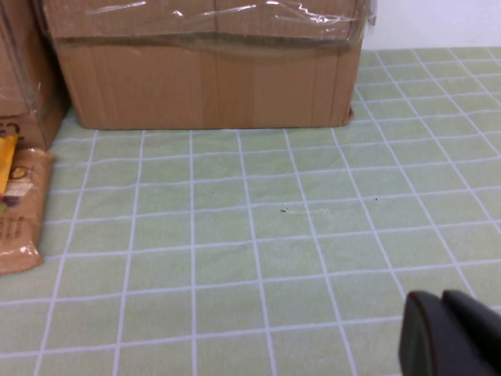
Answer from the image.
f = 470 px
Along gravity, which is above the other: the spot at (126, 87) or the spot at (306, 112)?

the spot at (126, 87)

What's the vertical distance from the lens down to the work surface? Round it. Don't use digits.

twenty-eight centimetres

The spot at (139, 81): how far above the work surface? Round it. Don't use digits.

six centimetres

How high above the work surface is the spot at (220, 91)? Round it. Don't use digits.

five centimetres

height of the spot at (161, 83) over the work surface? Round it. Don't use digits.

six centimetres

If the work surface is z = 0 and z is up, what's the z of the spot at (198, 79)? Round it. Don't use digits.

six centimetres

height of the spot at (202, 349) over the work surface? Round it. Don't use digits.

zero centimetres

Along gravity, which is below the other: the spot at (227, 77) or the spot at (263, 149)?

the spot at (263, 149)

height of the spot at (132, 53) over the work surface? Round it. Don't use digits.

nine centimetres

